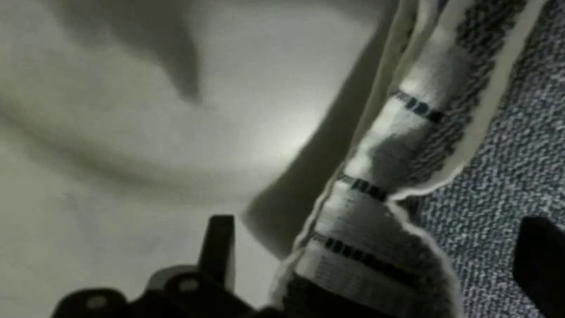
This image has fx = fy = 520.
Looking at this photo, is point (484, 313) or point (94, 5) farther from where the picture was taken?
point (484, 313)

Tell me the distance from the viewpoint to point (111, 260). Use centimetres. Leave out the unit.
24

What is the depth value of point (34, 264), in centimetres? Leave out the unit.
24

Tell me the distance from the viewpoint to point (549, 193). Use centimetres. Leave out the unit.
20

Work out how far point (280, 51) is from the camera's viewpoint. Use centimetres. Leave out the unit.
20

please estimate depth for point (243, 280)
Use centimetres. Leave out the unit.
25

